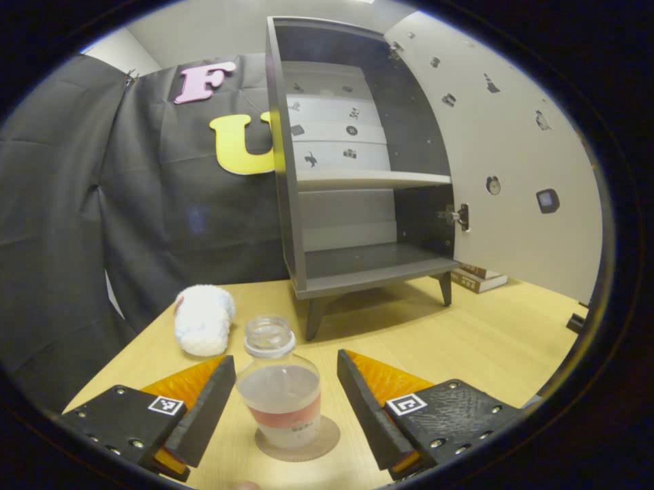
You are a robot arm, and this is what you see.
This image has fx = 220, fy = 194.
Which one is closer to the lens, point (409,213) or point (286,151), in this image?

point (286,151)

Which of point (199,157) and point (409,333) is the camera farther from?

point (199,157)

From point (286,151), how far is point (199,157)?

58.8 centimetres

